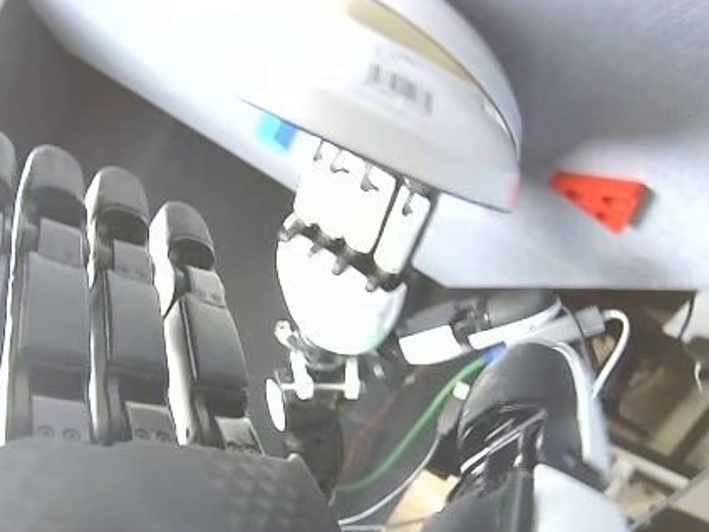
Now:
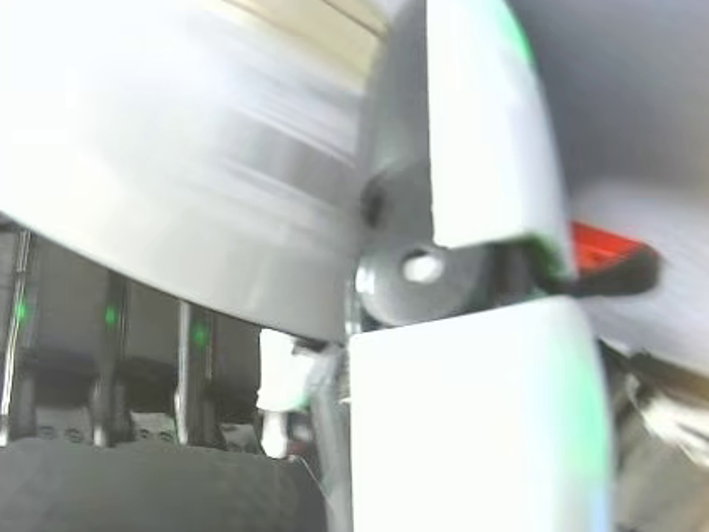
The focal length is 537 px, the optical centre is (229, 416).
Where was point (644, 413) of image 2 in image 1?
out of view
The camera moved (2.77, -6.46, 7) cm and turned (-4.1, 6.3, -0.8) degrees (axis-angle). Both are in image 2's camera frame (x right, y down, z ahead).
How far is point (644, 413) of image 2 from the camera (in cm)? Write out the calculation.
Same point in image 1: out of view, so can't triangulate
Estimated depth ≈ 77.1 cm
